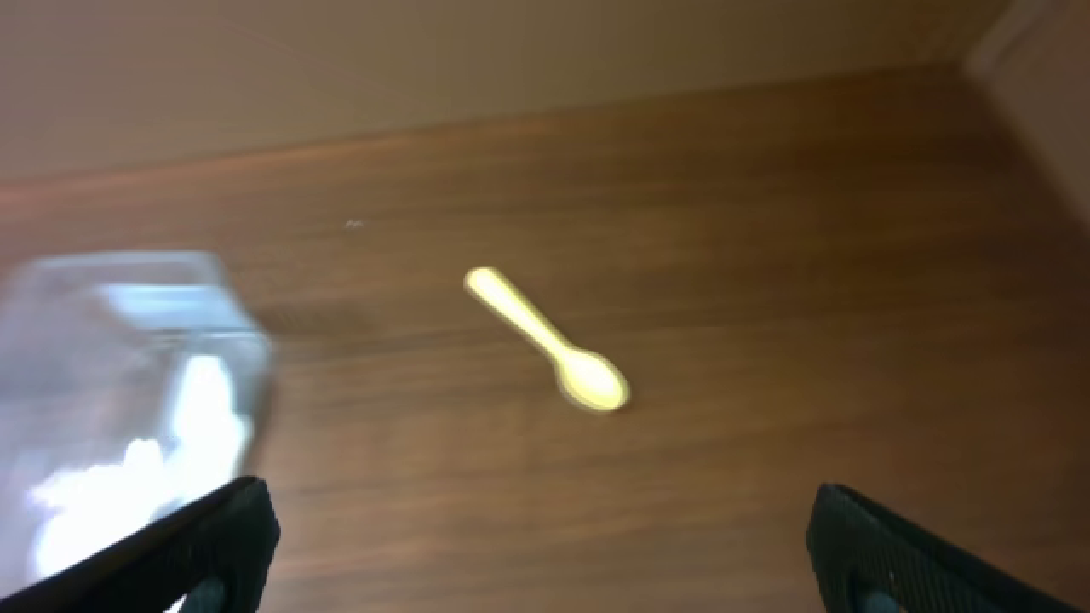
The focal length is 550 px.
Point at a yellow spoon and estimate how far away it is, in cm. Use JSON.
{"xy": [591, 382], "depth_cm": 40.2}
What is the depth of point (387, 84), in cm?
48.8
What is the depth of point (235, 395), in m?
0.408
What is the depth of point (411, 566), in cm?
34.9
